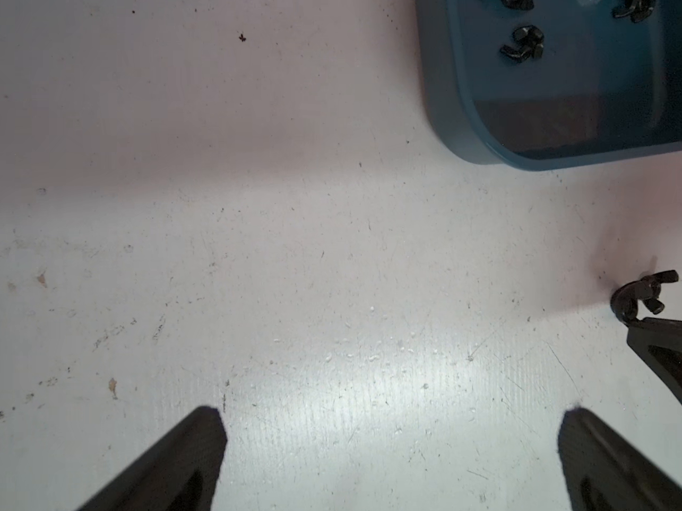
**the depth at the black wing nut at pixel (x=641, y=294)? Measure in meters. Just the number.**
0.268

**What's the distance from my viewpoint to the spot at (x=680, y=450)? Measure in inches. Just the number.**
11.9

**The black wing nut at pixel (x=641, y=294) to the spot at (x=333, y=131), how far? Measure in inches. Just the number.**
11.0

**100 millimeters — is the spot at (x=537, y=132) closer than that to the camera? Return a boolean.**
false

